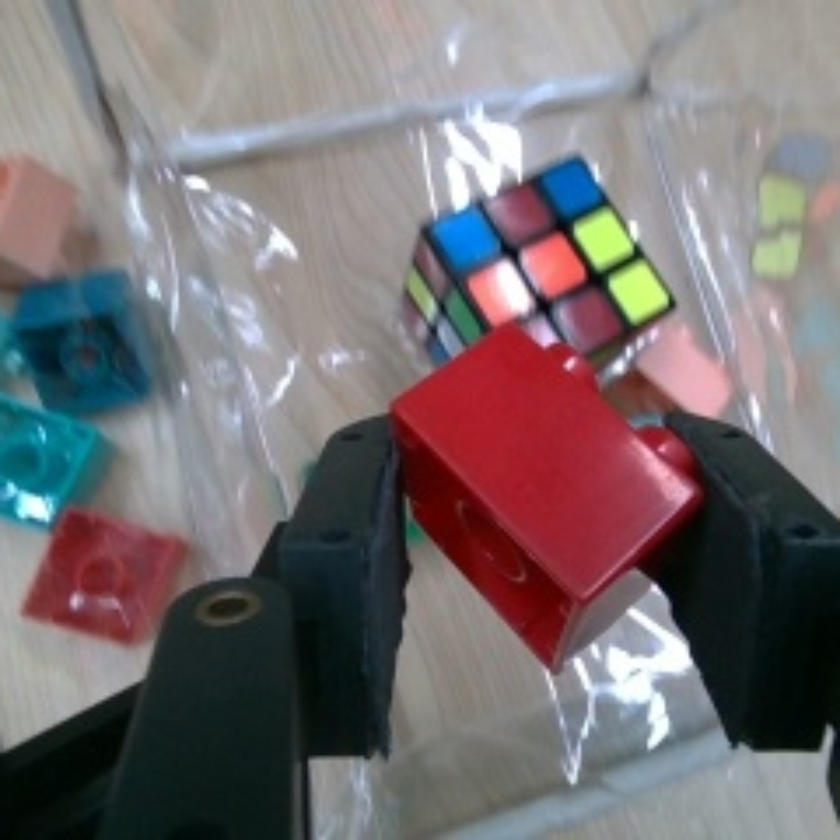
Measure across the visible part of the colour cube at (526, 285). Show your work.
Real size ≈ 7.4 cm
Opposite edges: (418, 334), (632, 238)
Size in the image = sqrt((632 - 418)^2 + (334 - 238)^2) = 235 px
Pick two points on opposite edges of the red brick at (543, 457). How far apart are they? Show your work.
Real size ≈ 2.7 cm
Opposite edges: (455, 561), (598, 393)
Size in the image = sqrt((598 - 455)^2 + (561 - 393)^2) = 221 px
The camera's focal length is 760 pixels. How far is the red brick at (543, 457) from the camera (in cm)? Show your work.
Distance from the camera = focal length * real size / size in the image = 760 * 2.7 / 221 = 9.3 cm
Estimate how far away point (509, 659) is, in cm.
24.4
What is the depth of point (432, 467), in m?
0.089
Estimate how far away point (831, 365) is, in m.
0.291
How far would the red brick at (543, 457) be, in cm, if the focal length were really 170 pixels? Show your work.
Distance from the camera = focal length * real size / size in the image = 170 * 2.7 / 221 = 2.1 cm
